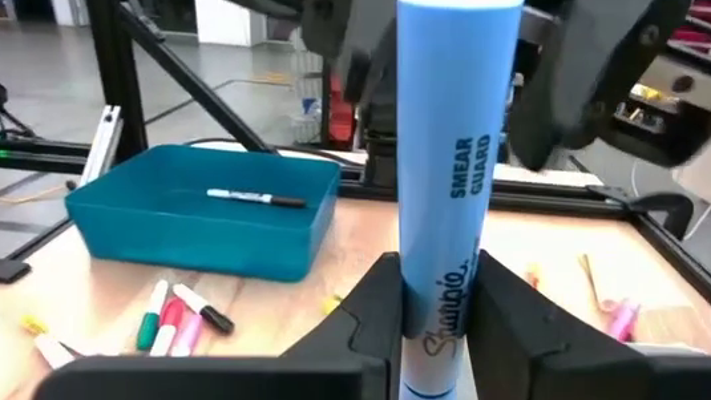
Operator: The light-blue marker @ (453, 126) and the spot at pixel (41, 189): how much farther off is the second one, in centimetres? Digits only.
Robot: 229.5
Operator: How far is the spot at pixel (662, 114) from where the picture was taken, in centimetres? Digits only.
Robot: 14.9
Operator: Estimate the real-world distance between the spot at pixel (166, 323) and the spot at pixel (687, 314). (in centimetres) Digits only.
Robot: 45.5
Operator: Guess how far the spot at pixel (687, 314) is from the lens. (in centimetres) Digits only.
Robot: 36.3
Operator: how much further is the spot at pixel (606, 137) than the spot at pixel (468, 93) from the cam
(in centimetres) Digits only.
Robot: 8.9
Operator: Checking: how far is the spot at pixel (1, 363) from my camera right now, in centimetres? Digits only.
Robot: 33.8
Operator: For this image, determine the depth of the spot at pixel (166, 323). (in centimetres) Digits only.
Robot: 36.9
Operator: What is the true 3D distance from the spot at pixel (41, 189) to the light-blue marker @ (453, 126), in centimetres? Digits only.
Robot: 283.8
